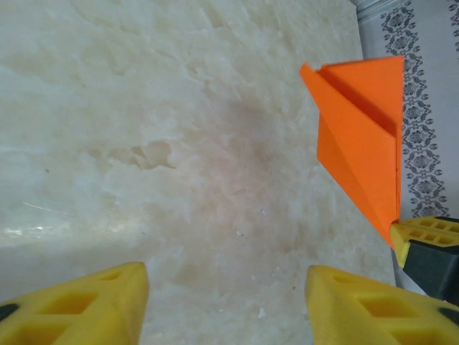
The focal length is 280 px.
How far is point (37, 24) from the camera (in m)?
0.21
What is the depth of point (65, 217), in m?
0.20
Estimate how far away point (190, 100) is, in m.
0.30
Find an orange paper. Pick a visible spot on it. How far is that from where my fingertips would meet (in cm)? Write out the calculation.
Where the fingertips would meet: pixel (227, 278), depth ≈ 9.4 cm
Orange paper: pixel (357, 96), depth ≈ 24.4 cm
Forward = object depth - fingertip depth = 24.4 - 9.4 = 15.0 cm
Right of the fingertips ≈ 11.5 cm
Down from the fingertips ≈ -10.2 cm
Straight-line distance = sqrt(forward^2 + right^2 + down^2) = sqrt(15.0^2 + 11.5^2 + (-10.2)^2) = 21.5 cm
